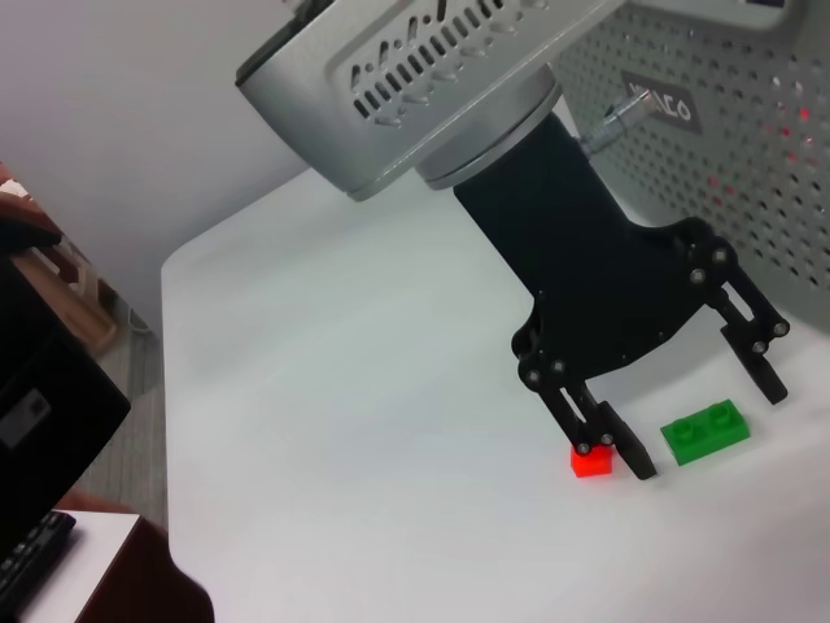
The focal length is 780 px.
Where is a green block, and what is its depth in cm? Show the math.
Pixel: (706, 432)
Endpoints: (669, 447), (742, 416)
Size in the image = sqrt((742 - 669)^2 + (447 - 416)^2) = 79 px
Physical size: about 3.1 cm
Depth = focal length * physical size / size in the image = 780 * 3.1 / 79 = 30.6 cm
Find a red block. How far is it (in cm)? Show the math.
Pixel: (593, 461)
Endpoints: (571, 464), (613, 458)
Size in the image = sqrt((613 - 571)^2 + (464 - 458)^2) = 42 px
Physical size: about 1.8 cm
Depth = focal length * physical size / size in the image = 780 * 1.8 / 42 = 33.4 cm
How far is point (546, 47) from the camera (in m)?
0.20
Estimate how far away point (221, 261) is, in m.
0.68
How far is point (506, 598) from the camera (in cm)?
32.0
